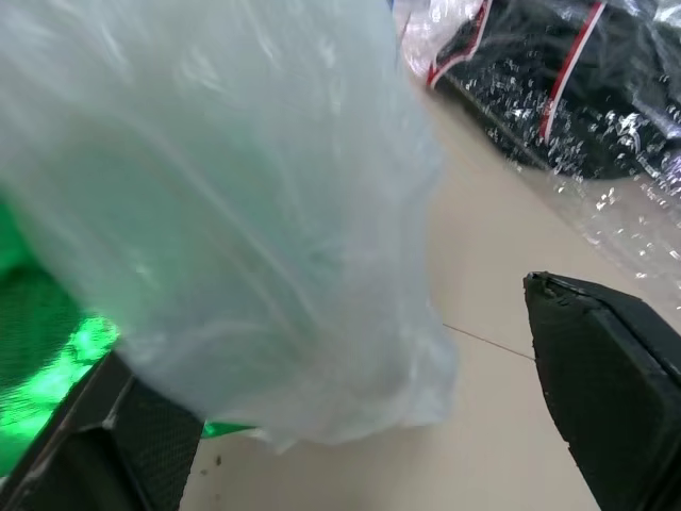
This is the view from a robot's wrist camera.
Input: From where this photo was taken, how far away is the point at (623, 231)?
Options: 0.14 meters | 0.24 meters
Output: 0.24 meters
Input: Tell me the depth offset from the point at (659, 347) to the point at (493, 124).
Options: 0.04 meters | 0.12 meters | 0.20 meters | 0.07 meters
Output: 0.20 meters
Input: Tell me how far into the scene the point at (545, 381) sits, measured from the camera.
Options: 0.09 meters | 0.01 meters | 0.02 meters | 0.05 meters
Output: 0.09 meters
